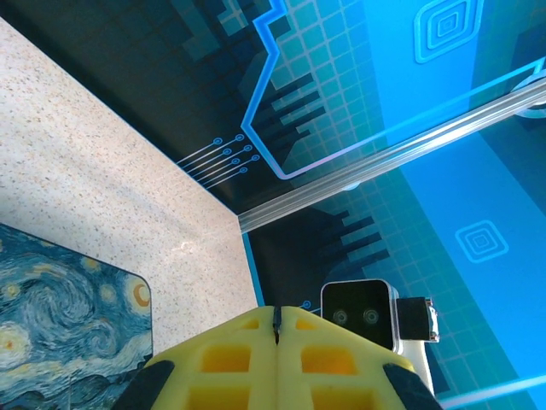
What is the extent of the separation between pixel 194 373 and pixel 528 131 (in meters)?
0.886

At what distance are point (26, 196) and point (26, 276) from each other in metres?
0.146

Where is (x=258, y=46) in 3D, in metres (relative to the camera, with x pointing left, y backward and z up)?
(0.022, -0.507, 0.242)

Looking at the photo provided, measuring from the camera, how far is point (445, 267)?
0.669 m

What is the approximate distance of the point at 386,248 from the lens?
73.1cm

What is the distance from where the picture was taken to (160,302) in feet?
1.376

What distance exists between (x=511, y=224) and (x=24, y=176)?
2.598ft

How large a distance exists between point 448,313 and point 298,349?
0.681m

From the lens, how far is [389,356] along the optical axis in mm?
65

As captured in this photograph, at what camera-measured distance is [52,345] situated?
19.2cm

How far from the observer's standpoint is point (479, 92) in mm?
719

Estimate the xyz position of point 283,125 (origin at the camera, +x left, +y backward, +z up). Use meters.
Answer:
(-0.021, -0.657, 0.155)

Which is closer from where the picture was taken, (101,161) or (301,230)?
(101,161)

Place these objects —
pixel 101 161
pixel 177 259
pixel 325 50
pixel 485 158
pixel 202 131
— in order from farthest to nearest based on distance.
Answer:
pixel 485 158, pixel 202 131, pixel 325 50, pixel 177 259, pixel 101 161

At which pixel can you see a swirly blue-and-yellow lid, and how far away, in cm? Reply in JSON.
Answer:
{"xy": [60, 334], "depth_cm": 19.9}

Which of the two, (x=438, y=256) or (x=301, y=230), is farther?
(x=301, y=230)

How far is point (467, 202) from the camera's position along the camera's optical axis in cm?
70.3

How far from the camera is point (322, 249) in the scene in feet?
2.586
